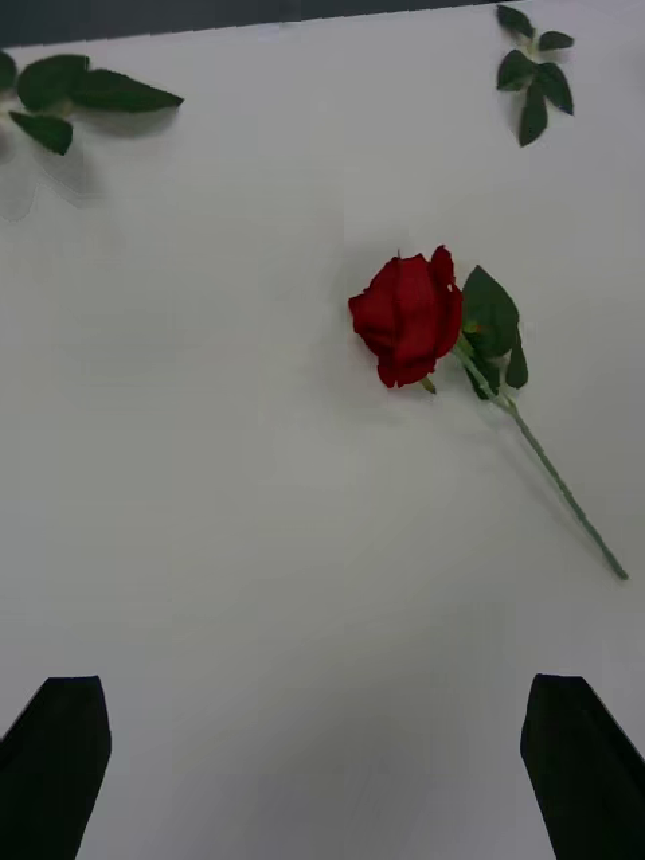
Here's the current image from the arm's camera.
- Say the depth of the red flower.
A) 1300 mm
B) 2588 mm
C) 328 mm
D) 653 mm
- C
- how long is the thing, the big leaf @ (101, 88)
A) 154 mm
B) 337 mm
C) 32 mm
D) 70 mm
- D
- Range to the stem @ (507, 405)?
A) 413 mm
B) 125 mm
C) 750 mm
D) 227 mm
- A
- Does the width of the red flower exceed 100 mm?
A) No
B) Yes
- A
